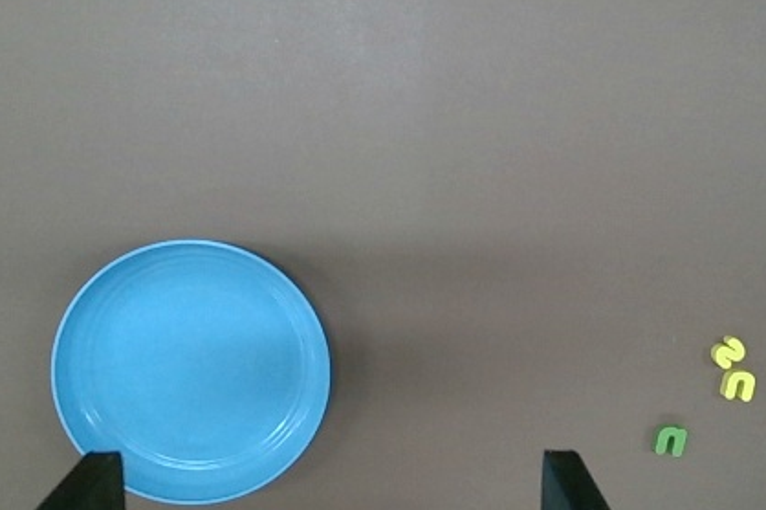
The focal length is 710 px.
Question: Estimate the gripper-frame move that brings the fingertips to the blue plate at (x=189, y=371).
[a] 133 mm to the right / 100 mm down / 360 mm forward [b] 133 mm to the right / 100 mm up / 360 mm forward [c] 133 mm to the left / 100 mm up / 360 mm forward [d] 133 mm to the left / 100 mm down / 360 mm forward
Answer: [d] 133 mm to the left / 100 mm down / 360 mm forward

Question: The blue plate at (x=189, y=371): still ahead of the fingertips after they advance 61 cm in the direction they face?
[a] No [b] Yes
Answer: [a] No

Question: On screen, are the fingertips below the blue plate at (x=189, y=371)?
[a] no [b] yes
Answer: [b] yes

